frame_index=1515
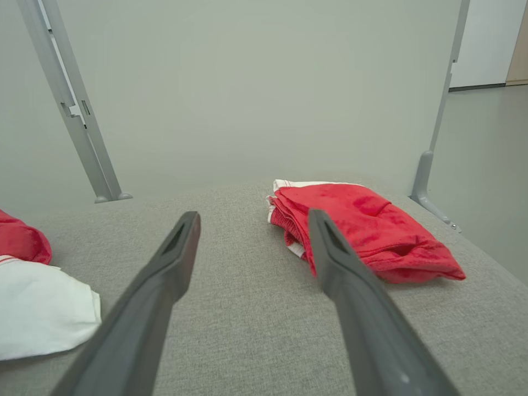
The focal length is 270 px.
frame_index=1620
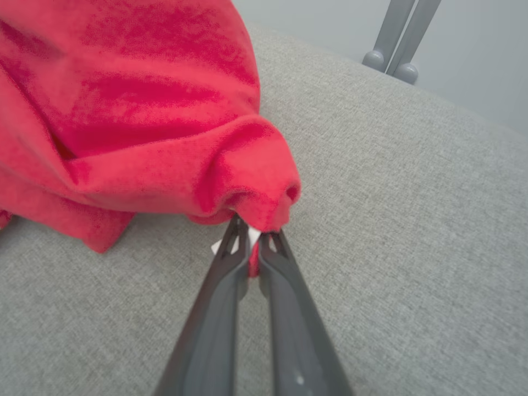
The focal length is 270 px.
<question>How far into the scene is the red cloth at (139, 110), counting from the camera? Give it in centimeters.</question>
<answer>9.9</answer>
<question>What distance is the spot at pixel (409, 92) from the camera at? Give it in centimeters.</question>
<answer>25.3</answer>
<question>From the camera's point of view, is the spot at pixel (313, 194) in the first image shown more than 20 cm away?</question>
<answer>Yes.</answer>
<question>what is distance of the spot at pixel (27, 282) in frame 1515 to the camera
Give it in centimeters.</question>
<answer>22.9</answer>
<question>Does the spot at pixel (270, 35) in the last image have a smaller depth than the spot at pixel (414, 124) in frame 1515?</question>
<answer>Yes.</answer>
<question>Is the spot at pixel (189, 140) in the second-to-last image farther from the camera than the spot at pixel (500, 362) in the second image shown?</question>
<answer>Yes.</answer>
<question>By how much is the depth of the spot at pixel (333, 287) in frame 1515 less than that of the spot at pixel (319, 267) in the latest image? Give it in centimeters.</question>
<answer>5.4</answer>
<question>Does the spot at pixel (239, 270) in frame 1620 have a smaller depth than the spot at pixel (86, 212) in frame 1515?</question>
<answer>Yes.</answer>
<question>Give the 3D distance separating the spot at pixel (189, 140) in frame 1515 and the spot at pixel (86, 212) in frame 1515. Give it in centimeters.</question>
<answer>36.7</answer>
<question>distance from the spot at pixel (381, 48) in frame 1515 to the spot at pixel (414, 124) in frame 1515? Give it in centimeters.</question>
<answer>25.4</answer>
